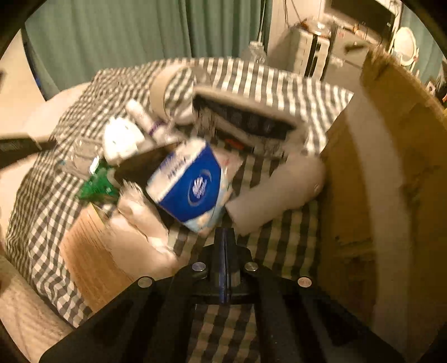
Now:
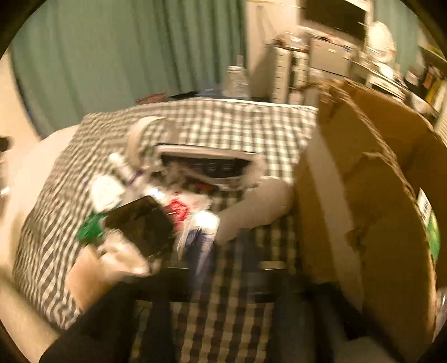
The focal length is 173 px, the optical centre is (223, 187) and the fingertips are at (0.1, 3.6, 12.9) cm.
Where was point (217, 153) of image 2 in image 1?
[258, 107]
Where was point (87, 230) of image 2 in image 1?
[90, 187]
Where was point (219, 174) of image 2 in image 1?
[258, 132]
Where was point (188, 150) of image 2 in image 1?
[227, 97]
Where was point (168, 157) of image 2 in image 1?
[203, 101]
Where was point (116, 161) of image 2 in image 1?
[134, 109]
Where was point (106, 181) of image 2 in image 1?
[123, 125]
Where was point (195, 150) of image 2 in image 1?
[234, 98]
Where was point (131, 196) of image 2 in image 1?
[151, 146]
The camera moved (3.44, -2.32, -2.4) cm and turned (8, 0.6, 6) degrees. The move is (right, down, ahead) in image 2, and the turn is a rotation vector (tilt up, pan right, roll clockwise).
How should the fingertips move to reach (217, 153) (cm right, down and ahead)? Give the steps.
Same point in image 1: (258, 107)
Lens distortion: too large to triangulate
Depth: about 17.6 cm
Right of the camera = (x - centre x) * depth / focal length = (217 - 223) * 17.6 / 173 = -0.6 cm
Down from the camera = (y - centre y) * depth / focal length = (153 - 187) * 17.6 / 173 = -3.5 cm
From the fingertips = (right, down, depth) - fingertips = (-0.6, -3.5, 17.6) - (0.1, 3.6, 12.9) = (-0.7, -7.1, 4.7) cm
Would the fingertips close on that exact spot? no
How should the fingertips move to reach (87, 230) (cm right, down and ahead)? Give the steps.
Same point in image 1: (90, 187)
Lens distortion: too large to triangulate
Depth: about 16.9 cm
Right of the camera: about -17.9 cm
Down from the camera: about 5.6 cm
From the fingertips = (right, down, depth) - fingertips = (-17.9, 5.6, 16.9) - (0.1, 3.6, 12.9) = (-18.0, 2.0, 4.0) cm
Would the fingertips close on that exact spot? no
